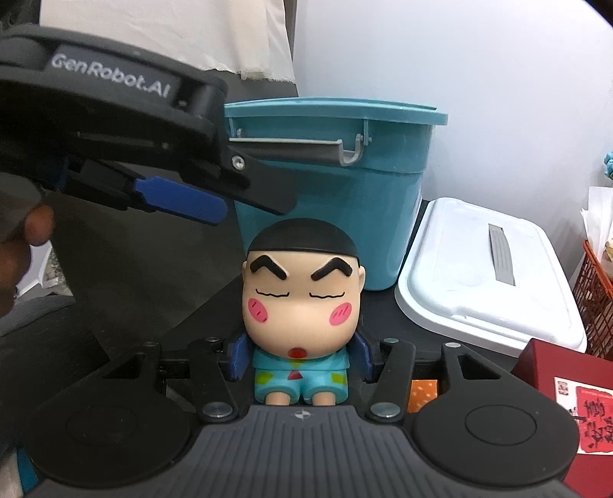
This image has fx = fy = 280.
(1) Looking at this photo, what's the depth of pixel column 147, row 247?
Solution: About 20.9 centimeters.
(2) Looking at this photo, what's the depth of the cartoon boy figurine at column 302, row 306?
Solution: About 10.2 centimeters.
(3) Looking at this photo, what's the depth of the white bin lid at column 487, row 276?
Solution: About 22.4 centimeters.
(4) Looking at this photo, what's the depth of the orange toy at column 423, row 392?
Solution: About 12.2 centimeters.
